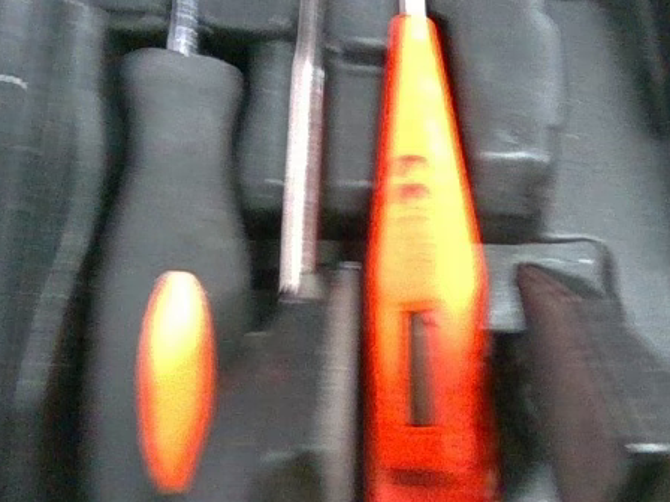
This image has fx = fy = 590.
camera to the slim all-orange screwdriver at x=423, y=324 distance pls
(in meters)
~0.078 meters.
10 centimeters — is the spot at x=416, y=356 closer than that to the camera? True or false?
True.
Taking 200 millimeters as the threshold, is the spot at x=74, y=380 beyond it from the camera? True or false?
False.
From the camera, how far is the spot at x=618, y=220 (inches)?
~4.3 inches.
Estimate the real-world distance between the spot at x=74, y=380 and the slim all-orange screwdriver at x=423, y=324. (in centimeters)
~4.9 centimeters.
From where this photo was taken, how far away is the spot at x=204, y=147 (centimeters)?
~9.3 centimeters.
